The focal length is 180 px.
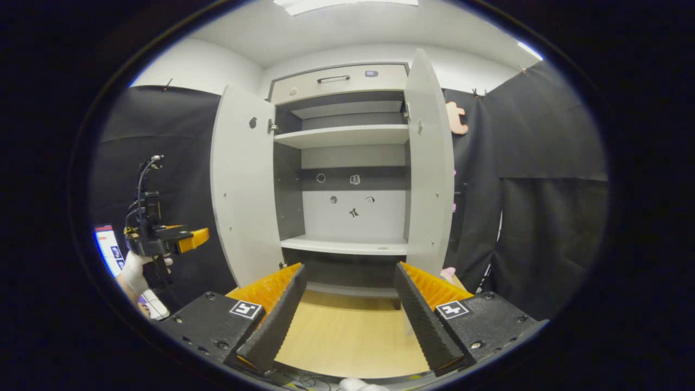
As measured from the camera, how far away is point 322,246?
2.122 feet

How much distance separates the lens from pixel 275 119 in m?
0.56

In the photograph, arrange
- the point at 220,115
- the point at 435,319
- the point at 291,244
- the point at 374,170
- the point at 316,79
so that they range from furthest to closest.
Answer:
1. the point at 374,170
2. the point at 291,244
3. the point at 316,79
4. the point at 220,115
5. the point at 435,319

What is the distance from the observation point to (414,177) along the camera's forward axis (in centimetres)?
47.8

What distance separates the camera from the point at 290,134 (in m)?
0.55

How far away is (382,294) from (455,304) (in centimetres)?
68.1

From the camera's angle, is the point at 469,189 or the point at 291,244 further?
the point at 469,189

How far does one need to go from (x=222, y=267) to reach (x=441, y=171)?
4.560 feet

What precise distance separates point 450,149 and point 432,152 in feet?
0.22

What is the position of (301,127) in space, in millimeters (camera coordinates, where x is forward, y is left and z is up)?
(804, 244, 423)

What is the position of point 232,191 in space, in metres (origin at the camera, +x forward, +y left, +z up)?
(0.397, 0.313, 0.024)

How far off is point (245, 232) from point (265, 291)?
0.44 m

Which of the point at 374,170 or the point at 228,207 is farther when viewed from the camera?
the point at 374,170

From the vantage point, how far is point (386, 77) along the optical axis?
453 millimetres

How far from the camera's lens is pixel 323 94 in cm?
49.7

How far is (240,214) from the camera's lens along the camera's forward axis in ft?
1.42

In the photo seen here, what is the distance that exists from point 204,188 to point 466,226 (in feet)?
5.85

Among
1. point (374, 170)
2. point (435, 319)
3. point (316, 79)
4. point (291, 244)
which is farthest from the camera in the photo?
point (374, 170)

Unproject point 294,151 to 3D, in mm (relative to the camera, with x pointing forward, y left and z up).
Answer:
(773, 259, 262)

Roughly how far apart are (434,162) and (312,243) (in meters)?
0.58

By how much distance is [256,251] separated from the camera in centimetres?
49.3

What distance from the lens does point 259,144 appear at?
1.619ft

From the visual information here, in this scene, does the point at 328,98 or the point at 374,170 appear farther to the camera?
the point at 374,170
